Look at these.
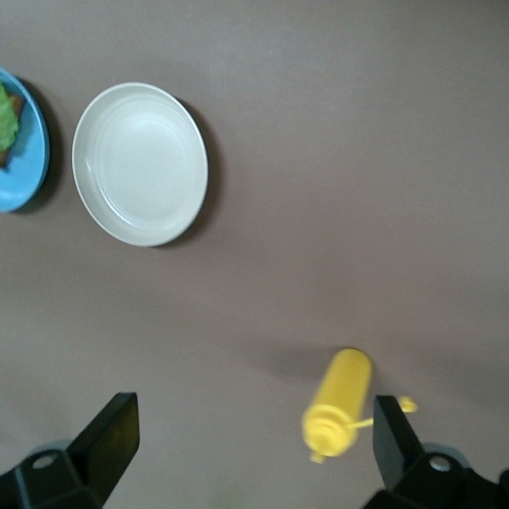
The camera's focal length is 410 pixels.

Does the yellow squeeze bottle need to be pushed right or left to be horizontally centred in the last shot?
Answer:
left
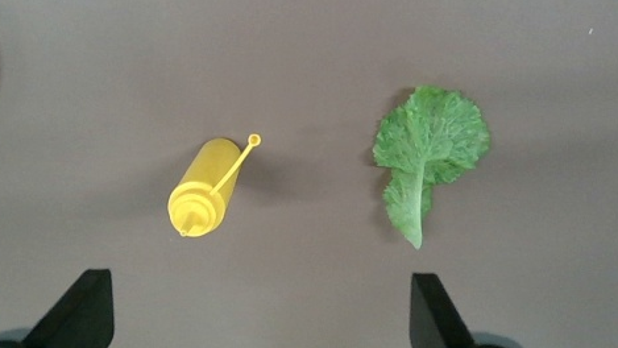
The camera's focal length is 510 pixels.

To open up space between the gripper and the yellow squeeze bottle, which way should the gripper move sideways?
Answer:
right
